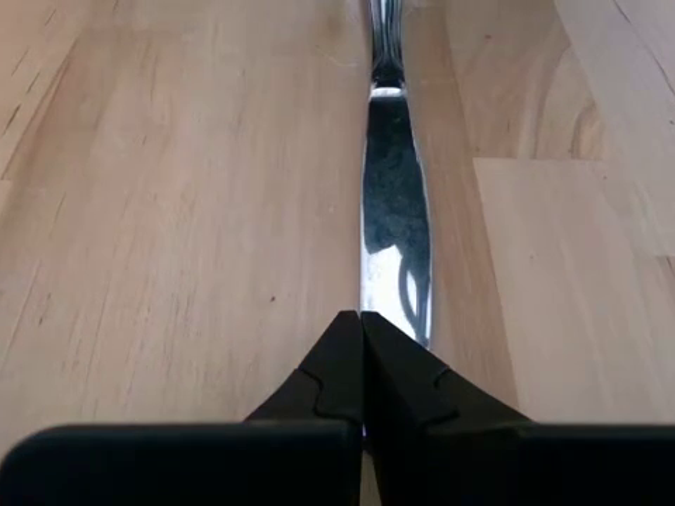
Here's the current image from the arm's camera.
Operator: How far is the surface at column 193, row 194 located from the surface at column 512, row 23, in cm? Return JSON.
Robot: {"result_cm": 14}
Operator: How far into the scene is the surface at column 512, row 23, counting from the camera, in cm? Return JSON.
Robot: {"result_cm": 18}
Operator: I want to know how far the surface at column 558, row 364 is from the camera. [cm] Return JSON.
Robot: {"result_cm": 12}
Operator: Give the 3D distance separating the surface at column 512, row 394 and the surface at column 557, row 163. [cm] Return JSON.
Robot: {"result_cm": 8}
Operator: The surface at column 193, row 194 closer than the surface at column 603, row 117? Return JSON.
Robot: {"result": true}
